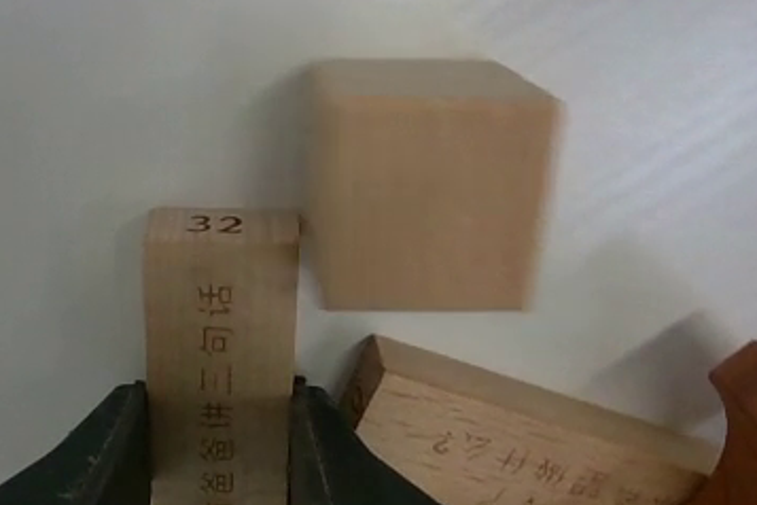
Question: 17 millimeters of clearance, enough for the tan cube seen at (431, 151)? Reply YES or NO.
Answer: NO

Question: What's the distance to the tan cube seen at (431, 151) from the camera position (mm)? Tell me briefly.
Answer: Approximately 105 millimeters.

